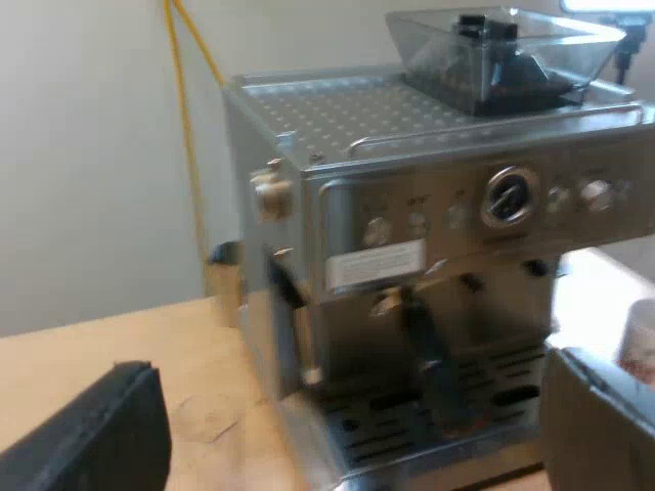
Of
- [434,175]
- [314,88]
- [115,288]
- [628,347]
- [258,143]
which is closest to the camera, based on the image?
[434,175]

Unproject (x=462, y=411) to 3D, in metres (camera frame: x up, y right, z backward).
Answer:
(-0.090, 0.076, -0.372)

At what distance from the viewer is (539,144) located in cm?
42.5

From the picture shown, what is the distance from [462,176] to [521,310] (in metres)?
0.278

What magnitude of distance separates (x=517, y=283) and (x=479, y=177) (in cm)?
23.7

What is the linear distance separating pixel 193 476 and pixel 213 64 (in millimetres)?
649

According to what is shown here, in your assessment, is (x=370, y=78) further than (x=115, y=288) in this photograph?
No

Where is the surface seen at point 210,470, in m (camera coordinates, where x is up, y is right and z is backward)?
(-0.163, -0.098, -0.487)

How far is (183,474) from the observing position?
0.575 meters

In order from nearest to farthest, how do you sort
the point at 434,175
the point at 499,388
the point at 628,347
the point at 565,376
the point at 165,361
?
the point at 565,376 → the point at 434,175 → the point at 499,388 → the point at 628,347 → the point at 165,361

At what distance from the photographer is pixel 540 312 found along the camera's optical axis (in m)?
0.658

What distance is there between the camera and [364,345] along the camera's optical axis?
587mm

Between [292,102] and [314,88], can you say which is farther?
[314,88]

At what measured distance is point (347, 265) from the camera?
412 millimetres

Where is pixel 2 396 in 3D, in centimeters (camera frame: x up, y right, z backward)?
(-14.5, -35.7, -67.1)

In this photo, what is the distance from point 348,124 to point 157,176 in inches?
24.51

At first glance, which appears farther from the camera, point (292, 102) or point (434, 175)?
point (292, 102)

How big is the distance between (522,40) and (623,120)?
3.66 inches

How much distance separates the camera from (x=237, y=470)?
0.515 metres

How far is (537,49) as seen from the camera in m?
0.460

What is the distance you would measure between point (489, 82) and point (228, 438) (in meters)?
0.332

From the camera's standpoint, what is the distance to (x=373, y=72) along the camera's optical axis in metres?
0.574

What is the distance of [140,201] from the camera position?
39.68 inches
